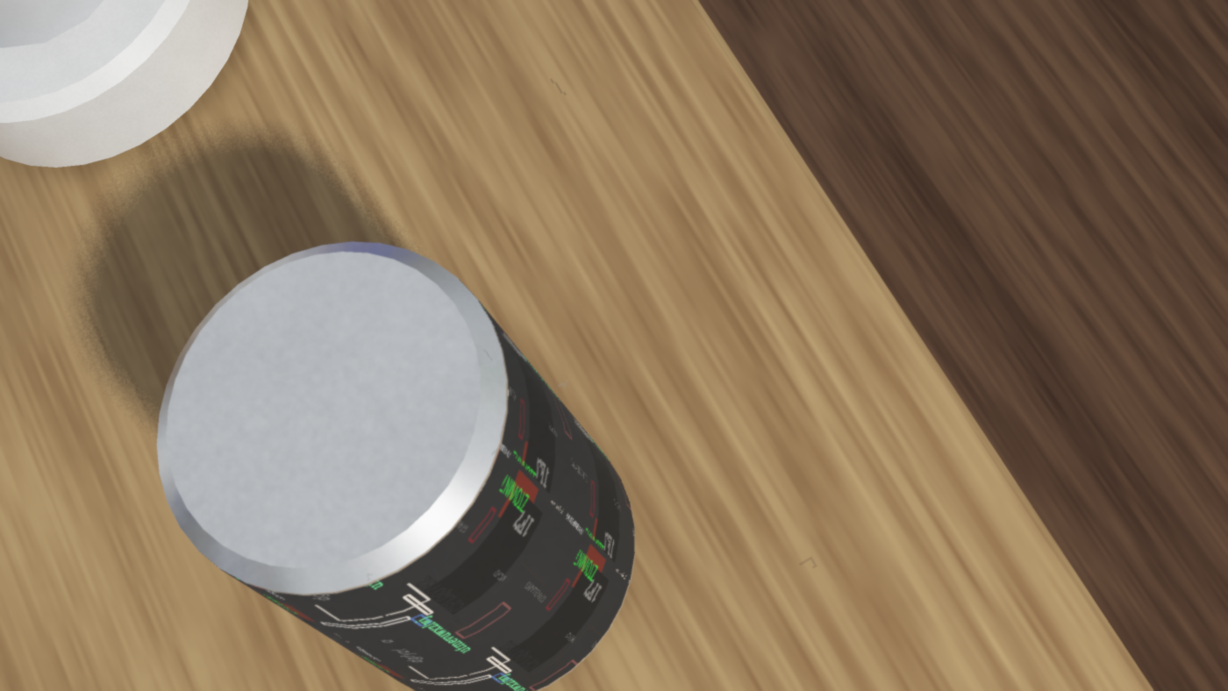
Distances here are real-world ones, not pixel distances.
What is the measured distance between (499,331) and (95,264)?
0.20m

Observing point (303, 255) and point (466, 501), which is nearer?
point (466, 501)

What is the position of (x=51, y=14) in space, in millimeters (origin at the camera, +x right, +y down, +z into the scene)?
(-148, -87, 549)

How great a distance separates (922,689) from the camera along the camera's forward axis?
0.47 m

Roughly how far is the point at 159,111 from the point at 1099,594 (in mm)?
678

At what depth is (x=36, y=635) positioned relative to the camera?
0.53 meters

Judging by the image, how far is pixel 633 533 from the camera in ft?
1.62

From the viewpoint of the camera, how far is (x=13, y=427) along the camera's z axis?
0.56m

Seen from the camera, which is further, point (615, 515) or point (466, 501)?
point (615, 515)

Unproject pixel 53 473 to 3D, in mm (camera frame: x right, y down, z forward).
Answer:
(-147, 34, 548)

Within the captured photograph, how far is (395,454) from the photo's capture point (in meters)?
0.40

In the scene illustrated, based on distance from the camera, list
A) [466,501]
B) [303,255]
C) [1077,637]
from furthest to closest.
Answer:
[1077,637], [303,255], [466,501]

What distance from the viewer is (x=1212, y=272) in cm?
114.3

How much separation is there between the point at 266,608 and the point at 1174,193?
30.57 inches

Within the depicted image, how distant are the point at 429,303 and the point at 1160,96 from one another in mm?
864

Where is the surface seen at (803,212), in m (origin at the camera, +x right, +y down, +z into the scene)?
(0.047, -0.033, 0.520)

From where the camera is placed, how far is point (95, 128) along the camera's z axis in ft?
1.84

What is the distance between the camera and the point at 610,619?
0.49 metres

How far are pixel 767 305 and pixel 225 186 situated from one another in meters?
0.16

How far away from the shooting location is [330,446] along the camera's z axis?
1.328 ft

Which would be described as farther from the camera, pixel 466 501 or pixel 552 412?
pixel 552 412

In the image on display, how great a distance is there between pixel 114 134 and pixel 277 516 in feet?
0.66

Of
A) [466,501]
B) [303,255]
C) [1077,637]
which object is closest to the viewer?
[466,501]
